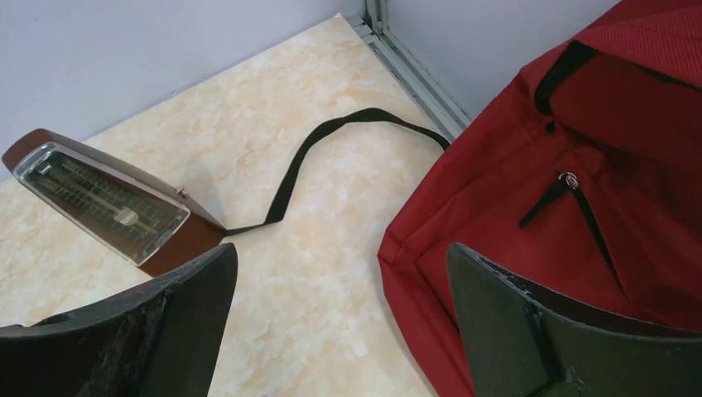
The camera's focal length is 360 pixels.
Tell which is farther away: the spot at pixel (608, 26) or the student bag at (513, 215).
student bag at (513, 215)
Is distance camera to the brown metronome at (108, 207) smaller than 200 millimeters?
nope
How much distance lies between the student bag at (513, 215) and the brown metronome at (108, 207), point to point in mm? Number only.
358
